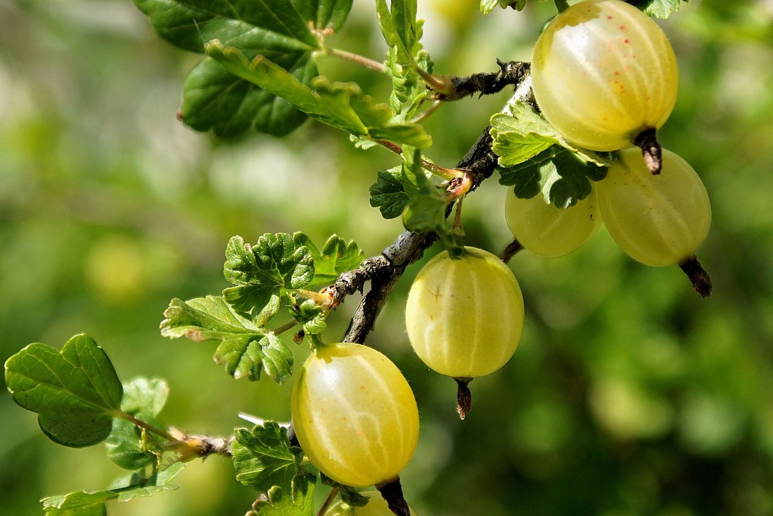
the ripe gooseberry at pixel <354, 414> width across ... 1.5 centimeters
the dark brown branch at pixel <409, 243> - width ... 0.4 centimeters
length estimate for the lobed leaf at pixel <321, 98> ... 2.8 centimeters
